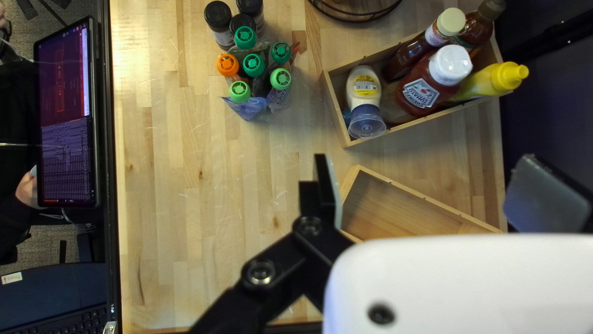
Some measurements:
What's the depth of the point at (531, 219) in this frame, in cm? Looks like 13.5cm.
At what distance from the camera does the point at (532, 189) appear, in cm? The depth is 13.4cm.
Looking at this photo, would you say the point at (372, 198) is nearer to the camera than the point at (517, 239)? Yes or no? No.
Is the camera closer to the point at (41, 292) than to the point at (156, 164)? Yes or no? No.
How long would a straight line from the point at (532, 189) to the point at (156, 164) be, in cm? About 61.3cm.
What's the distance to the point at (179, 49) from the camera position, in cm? I'd estimate 63.6cm.
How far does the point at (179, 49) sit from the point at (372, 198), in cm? It's about 47.6cm.
